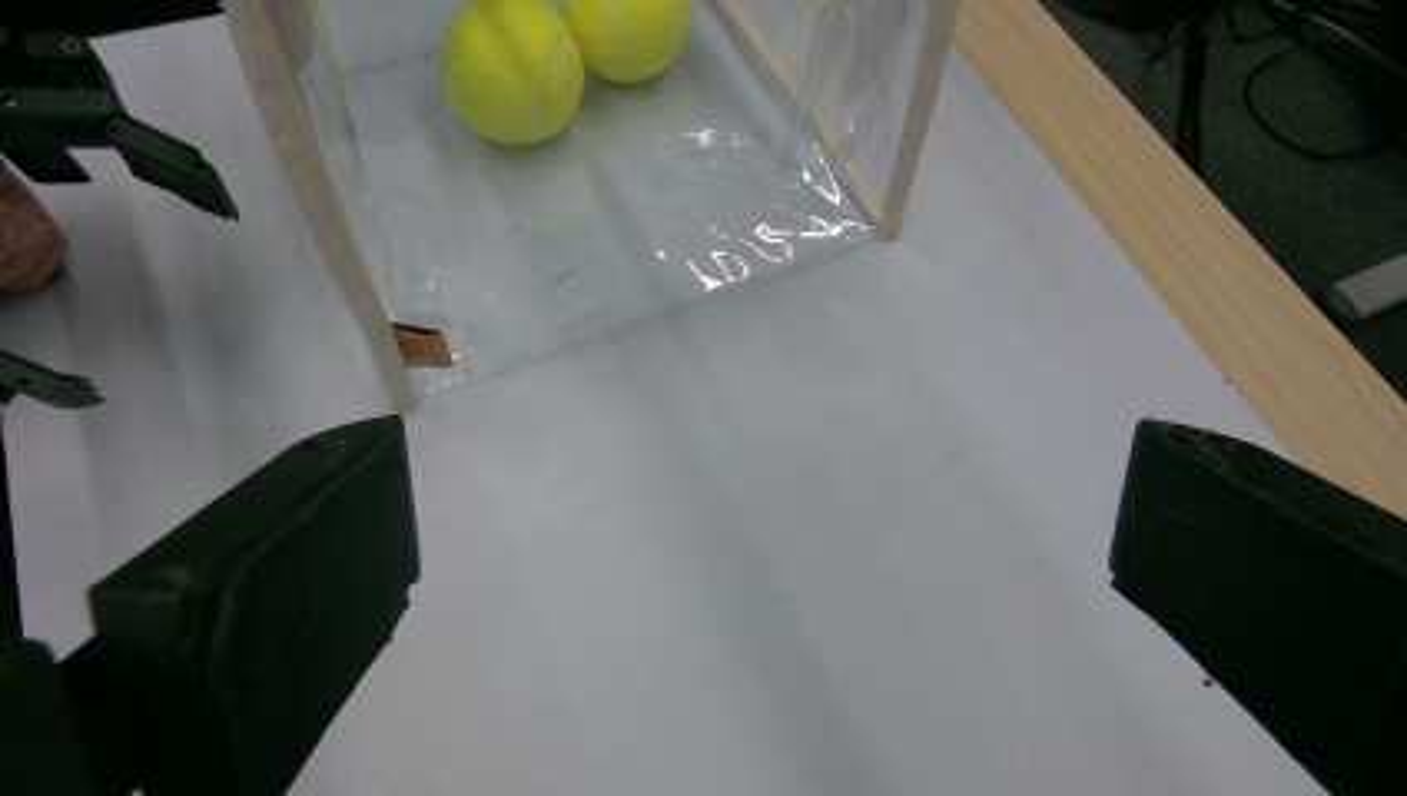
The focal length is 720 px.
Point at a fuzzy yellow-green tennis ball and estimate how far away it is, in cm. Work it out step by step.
Position in the image: (509, 54)
Endpoints: (443, 72), (582, 72)
Size in pixels = 582 - 443 = 139 px
Real size: about 6.3 cm
Distance from the camera = focal length * real size / size in pixels = 720 * 6.3 / 139 = 32.6 cm
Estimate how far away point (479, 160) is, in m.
0.363
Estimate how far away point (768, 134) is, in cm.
38.3
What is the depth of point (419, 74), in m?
0.385
